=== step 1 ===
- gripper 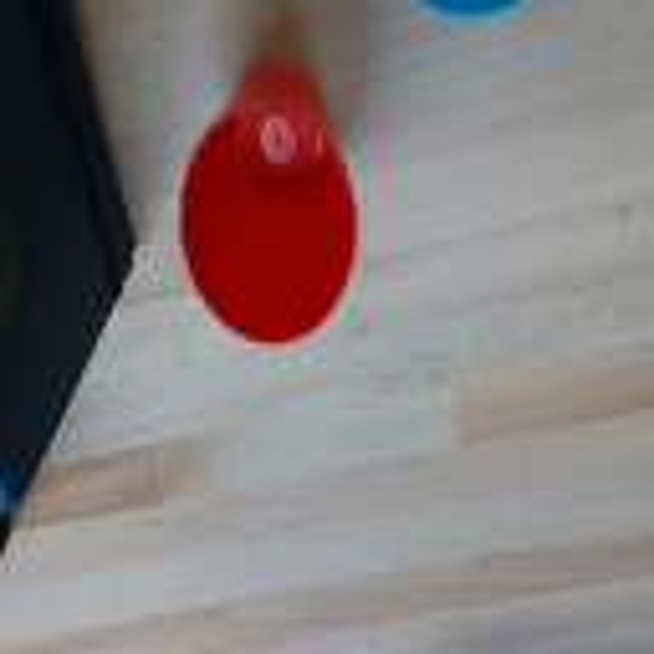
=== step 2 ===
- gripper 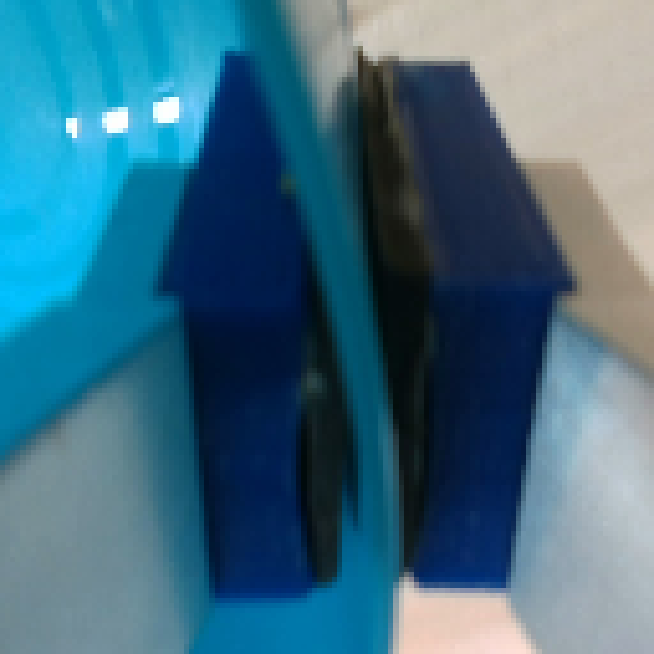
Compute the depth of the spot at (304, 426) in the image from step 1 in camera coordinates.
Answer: Around 37.2 centimetres.
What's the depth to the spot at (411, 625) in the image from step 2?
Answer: Around 24.2 centimetres.
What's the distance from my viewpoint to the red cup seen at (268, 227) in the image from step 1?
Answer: Around 30.2 centimetres.
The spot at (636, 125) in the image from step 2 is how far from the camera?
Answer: Around 15.8 centimetres.
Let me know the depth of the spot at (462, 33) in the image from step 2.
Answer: Around 14.7 centimetres.
